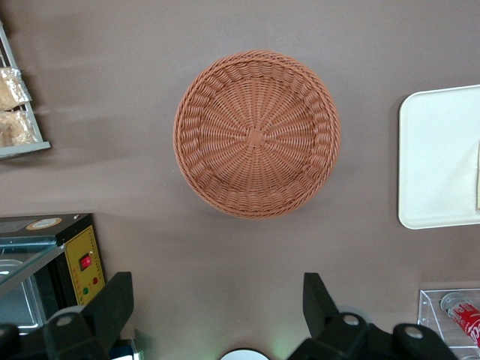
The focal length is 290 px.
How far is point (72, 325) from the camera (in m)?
0.10
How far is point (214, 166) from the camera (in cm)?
57.0
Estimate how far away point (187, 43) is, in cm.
53.0
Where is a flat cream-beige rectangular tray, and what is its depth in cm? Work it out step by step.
Position in the image: (439, 162)
Endpoints: (438, 90), (438, 226)
Span in pixels = 226 - 90 = 136 px
Real span ≈ 26.7 cm
Distance = focal length × real span / span in pixels = 290 × 26.7 / 136 = 56.9 cm
